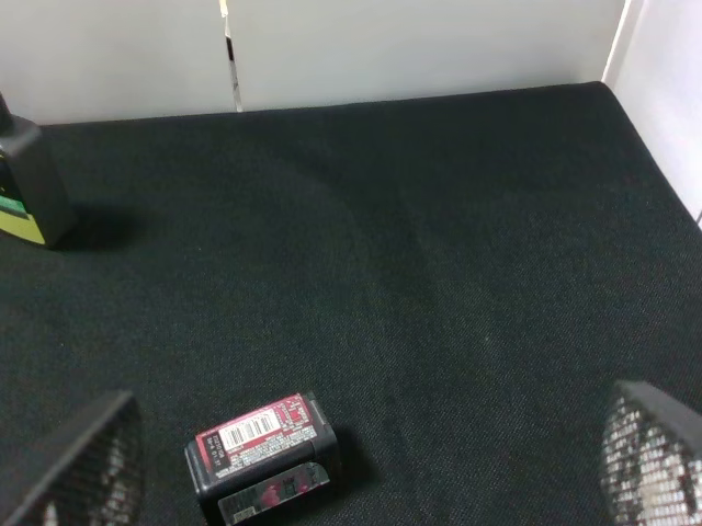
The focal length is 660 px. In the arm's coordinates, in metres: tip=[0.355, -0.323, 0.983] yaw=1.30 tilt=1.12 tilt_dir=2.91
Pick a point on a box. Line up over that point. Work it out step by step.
Box: at (262, 456)
Going straight down, the gripper lands: below the picture
Offset right in the picture ≈ -0.071 m
Offset up in the picture ≈ 0.106 m
Picture right, in the arm's axes = (cos(yaw), sin(yaw)) = (cos(1.30), sin(1.30)) = (0.267, 0.964)
Picture up, in the arm's axes = (-sin(yaw), cos(yaw)) = (-0.964, 0.267)
Move = offset right × picture right + offset up × picture up = -0.071 × (0.267, 0.964) + 0.106 × (-0.964, 0.267) = (-0.121, -0.040) m
Target = tip + move = (0.355, -0.323) + (-0.121, -0.040) = (0.234, -0.363) m
Length of the move = √((-0.121)² + (-0.040)²) = 0.127 m
Lined up to begin with (within 0.02 m)? 0.127 ≥ 0.02, so no
